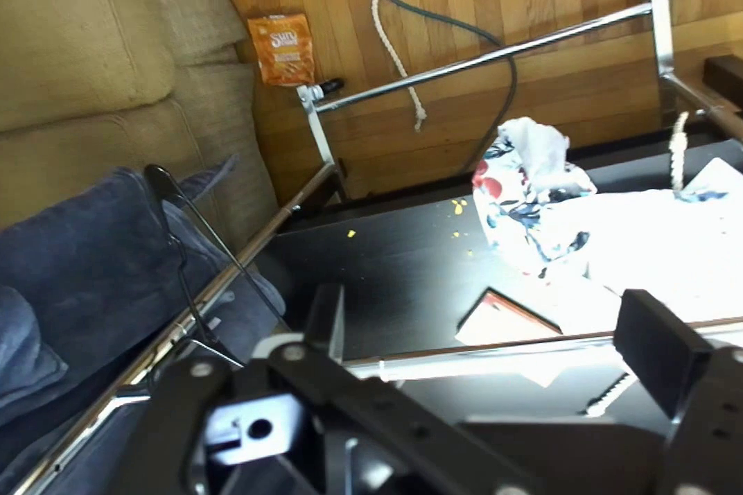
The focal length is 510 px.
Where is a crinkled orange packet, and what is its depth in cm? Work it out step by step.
Pixel: (282, 49)
Endpoints: (255, 54), (313, 47)
Apparent span = √((313 − 255)² + (54 − 47)²) = 58 px
True span ≈ 14.3 cm
Depth = focal length × true span / apparent span = 510 × 14.3 / 58 = 125.7 cm
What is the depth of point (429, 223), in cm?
81.6
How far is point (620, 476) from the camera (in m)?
0.084
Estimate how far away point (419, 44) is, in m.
1.112
